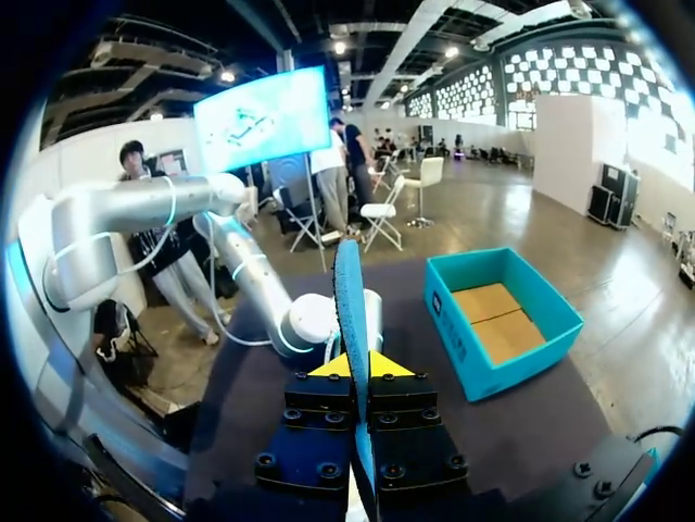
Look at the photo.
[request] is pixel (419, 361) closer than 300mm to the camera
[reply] nope
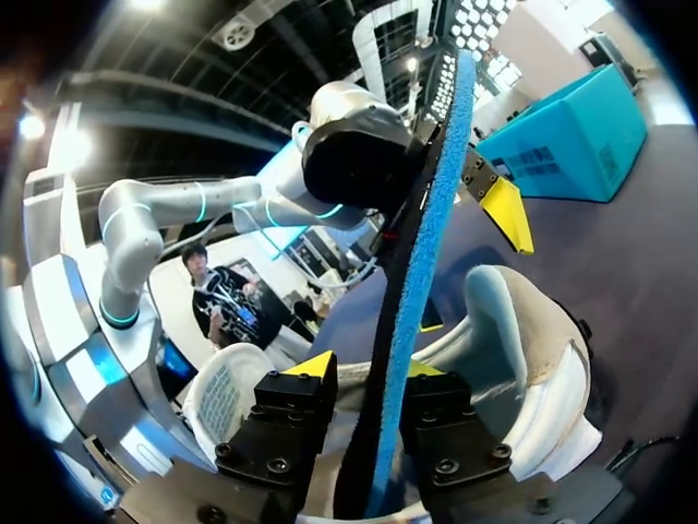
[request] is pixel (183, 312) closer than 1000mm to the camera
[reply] nope
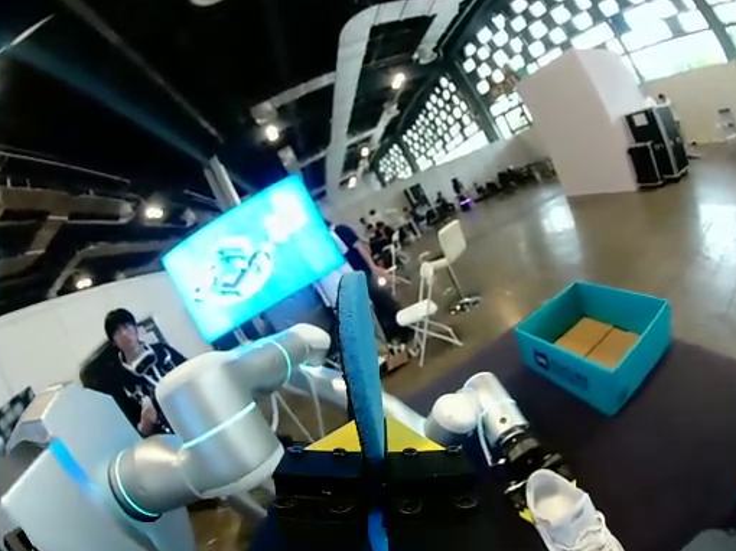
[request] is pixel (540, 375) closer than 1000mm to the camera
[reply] yep
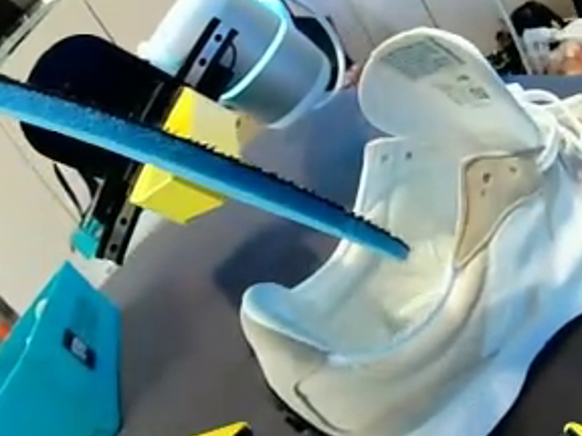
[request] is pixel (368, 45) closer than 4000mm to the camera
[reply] yep
